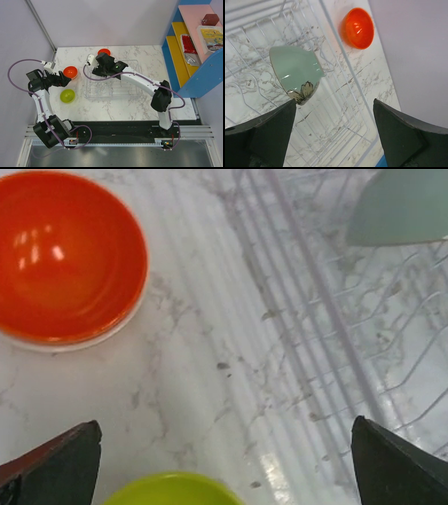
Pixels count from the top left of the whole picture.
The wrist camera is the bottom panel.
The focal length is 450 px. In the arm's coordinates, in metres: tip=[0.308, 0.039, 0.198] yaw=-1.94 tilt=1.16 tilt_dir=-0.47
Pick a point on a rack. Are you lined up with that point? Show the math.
Rack: pixel (315, 362)
Spot straight below the gripper: (168, 468)
Gap right in the picture ≈ 0.121 m
Gap up in the picture ≈ 0.090 m
Picture right, in the arm's axes = (cos(yaw), sin(yaw)) = (cos(-1.94), sin(-1.94)) = (-0.361, -0.933)
Picture up, in the arm's axes = (-sin(yaw), cos(yaw)) = (0.933, -0.361)
Move = gap right · picture right + gap up · picture up = 0.121 · (-0.361, -0.933) + 0.090 · (0.933, -0.361) = (0.040, -0.145) m
Goal = tip + move = (0.308, 0.039) + (0.040, -0.145) = (0.348, -0.106) m
Length of the move = √(0.040² + (-0.145)²) = 0.150 m
Lined up (within 0.02 m)? 0.150 ≥ 0.02, so no
